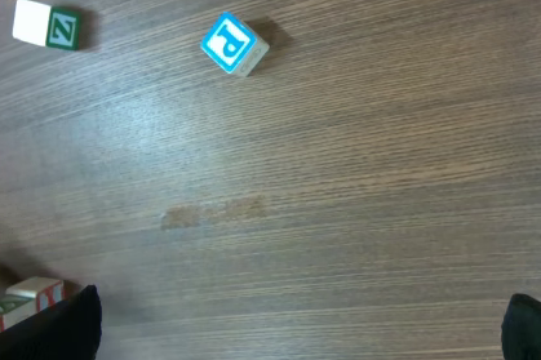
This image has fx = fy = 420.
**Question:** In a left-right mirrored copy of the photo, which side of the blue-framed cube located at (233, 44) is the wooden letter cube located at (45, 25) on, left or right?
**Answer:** right

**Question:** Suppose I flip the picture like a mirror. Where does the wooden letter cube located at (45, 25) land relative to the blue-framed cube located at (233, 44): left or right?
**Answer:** right

